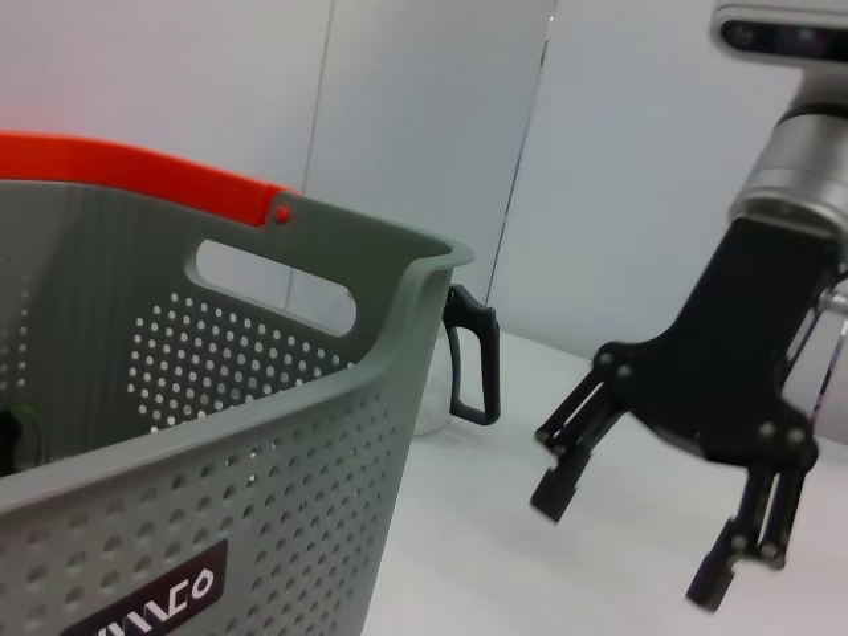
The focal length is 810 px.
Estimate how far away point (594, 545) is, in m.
0.512
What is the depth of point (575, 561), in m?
0.490
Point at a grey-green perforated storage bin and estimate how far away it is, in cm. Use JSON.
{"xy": [233, 522], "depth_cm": 24.4}
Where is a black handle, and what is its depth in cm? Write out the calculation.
Location: (464, 312)
Edge pixels: (470, 293), (473, 421)
Span in the image = √((473 - 470)² + (421 - 293)²) = 128 px
Real span ≈ 10.2 cm
Depth = focal length · real span / span in the image = 810 · 10.2 / 128 = 64.5 cm
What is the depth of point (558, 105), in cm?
90.9
